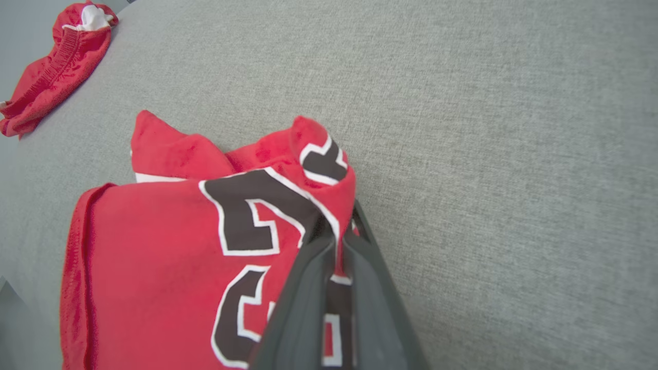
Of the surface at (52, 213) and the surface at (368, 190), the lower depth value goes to the surface at (368, 190).
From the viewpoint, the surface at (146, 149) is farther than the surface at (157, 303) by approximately 3.8 cm.
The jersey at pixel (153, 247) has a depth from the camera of 14.4 cm.
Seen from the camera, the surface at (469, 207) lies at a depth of 12.5 cm.
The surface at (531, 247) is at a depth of 11.1 cm.
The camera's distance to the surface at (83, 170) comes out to 25.4 cm.
